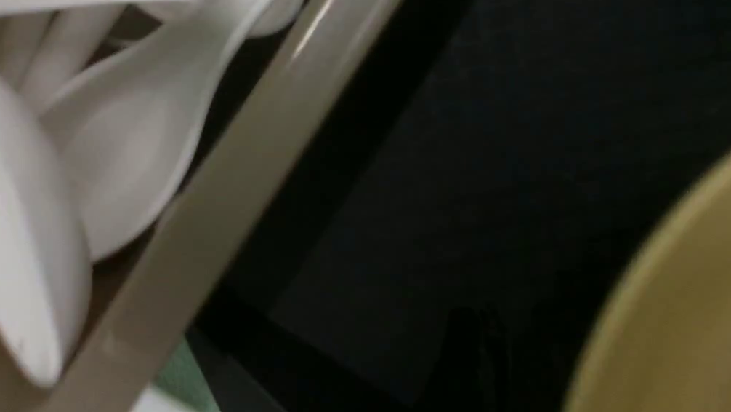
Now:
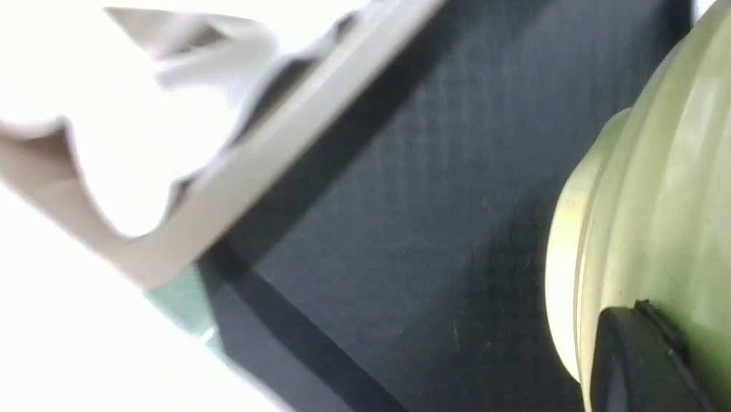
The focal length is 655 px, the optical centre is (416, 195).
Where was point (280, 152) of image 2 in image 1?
[221, 238]
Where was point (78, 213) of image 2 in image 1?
out of view
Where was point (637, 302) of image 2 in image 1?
moved
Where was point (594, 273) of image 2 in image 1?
out of view
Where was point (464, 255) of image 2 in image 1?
[543, 263]
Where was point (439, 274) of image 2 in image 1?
[512, 292]
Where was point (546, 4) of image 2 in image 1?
out of view
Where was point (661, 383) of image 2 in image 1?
on the gripper
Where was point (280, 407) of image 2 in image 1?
out of view
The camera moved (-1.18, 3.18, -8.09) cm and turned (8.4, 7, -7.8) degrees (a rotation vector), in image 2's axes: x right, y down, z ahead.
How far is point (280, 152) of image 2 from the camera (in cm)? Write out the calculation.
Same point in image 1: (221, 238)
Lens distortion: small
Without the rotation = (221, 238) rotated by (-8.4, -7, 7.8) degrees = (115, 306)
Parallax in x = 115 − 280 = -165 px
Pixels from centre = 115 − 416 = -301 px
Depth = (focal length × move right − pixels from centre × move ahead) / parallax = (655 × (-1.18) − (-301) × (-8.09)) / (-165) = (-772.9 − 2435.09) / (-165) = -3207.99 / (-165) = 19.4 cm
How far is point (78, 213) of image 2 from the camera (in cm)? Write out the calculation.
Same point in image 1: out of view, so can't triangulate
Depth ≈ 20.2 cm
